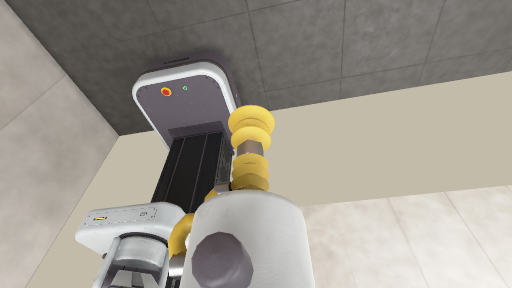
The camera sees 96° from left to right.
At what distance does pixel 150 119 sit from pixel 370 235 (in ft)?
6.536

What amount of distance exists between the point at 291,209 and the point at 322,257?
2215 millimetres

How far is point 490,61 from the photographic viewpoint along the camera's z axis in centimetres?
127.7

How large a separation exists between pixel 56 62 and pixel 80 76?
12.2 centimetres

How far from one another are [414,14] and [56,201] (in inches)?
78.66

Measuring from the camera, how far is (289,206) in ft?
0.239

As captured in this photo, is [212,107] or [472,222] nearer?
[212,107]

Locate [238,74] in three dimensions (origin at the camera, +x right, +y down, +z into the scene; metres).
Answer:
(-0.101, -0.401, 1.337)

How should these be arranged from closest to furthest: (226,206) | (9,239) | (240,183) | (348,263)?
(226,206) → (240,183) → (9,239) → (348,263)

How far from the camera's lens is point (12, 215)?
3.253 feet

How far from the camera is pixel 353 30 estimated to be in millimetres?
1166

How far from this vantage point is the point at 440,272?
5.748 feet

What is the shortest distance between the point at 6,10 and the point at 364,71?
1809 millimetres

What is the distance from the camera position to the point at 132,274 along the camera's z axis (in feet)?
1.858

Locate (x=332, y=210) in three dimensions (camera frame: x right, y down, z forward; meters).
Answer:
(0.748, 0.650, 2.267)

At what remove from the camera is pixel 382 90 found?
1.408m

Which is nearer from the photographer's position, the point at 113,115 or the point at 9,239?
the point at 9,239

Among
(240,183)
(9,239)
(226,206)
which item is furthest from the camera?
(9,239)

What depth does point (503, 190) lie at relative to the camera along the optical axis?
81.52 inches

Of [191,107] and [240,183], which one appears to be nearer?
[240,183]

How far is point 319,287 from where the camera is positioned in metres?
1.844

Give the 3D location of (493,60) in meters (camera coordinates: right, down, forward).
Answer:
(1.303, -0.458, 1.273)

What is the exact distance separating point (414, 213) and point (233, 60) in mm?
2061
